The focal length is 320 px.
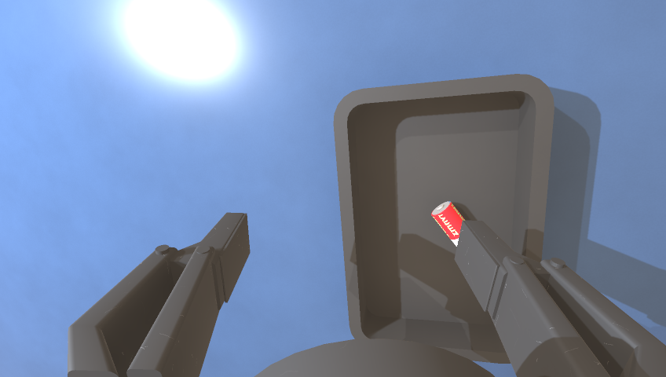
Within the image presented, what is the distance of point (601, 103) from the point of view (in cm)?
17.6

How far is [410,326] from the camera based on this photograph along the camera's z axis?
0.739ft

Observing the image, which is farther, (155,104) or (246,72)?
(155,104)

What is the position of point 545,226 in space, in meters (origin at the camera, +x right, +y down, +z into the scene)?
(0.132, 0.024, 0.199)

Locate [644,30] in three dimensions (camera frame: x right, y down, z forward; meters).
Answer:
(0.159, -0.081, 0.164)

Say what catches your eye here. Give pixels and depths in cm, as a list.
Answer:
- tray (424, 173): 20.5 cm

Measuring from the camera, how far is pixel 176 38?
0.731 feet

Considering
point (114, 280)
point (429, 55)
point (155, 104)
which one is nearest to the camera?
point (429, 55)

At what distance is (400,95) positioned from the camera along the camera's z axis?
171mm

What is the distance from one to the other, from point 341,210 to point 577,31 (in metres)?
0.160

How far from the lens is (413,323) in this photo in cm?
22.7

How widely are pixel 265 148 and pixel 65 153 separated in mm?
184

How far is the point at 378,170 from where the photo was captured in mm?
211

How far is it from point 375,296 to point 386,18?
0.185 m

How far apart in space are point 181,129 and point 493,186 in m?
0.220

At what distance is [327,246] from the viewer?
0.777 ft

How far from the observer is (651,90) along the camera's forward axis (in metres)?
0.170

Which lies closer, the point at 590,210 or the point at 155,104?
the point at 590,210
